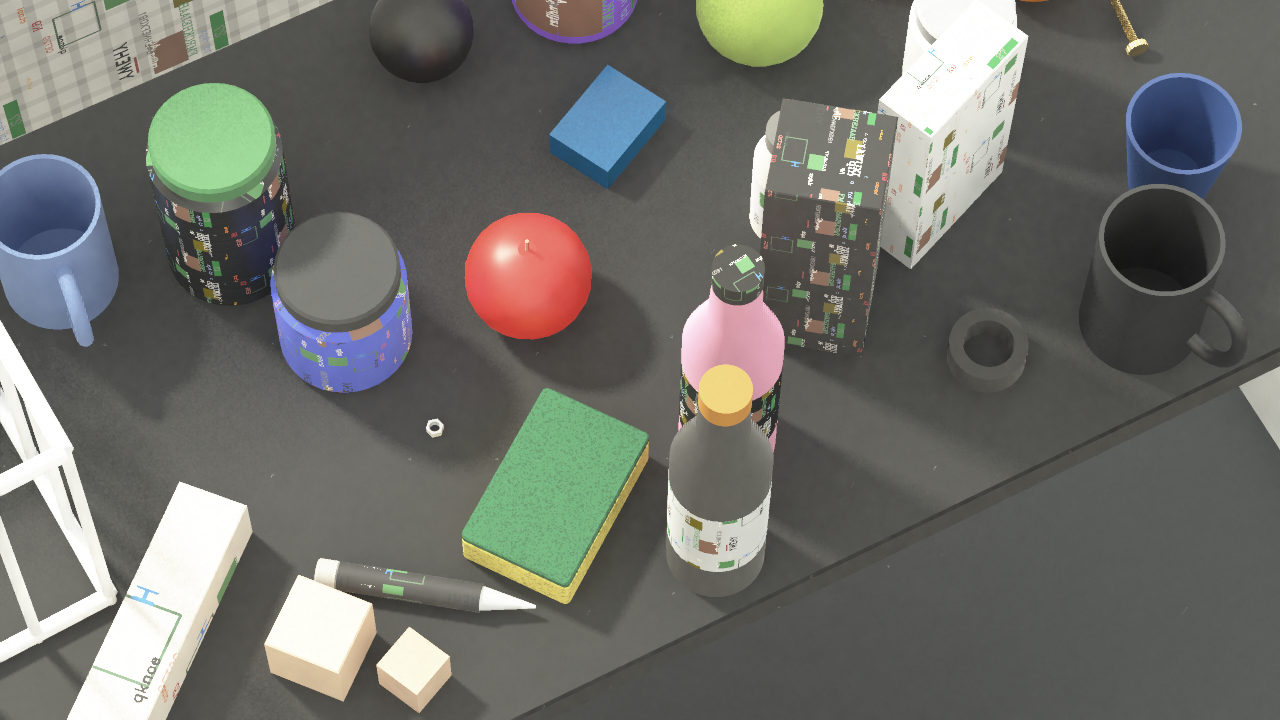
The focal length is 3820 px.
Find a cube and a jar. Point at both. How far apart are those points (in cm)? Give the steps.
Cube: at (320, 638), depth ~ 224.0 cm
Jar: at (341, 302), depth ~ 228.1 cm
Gap in the image plane ~ 19.8 cm
Depth gap = 228.1 - 224.0 = 4.1 cm
Distance = sqrt(gap in the image plane**2 + depth gap**2) = sqrt(19.8**2 + 4.1**2) = 20.2 cm
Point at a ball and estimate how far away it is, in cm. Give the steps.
Position in the image: (421, 37)
Edges: (370, 41), (472, 41)
Span in the image = 472 - 370 = 102 px
Physical span ~ 6.4 cm
Distance = focal length * physical span / span in the image = 3820 * 6.4 / 102 = 239.7 cm
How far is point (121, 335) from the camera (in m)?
2.378
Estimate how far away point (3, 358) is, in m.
2.127
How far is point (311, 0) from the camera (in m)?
2.915
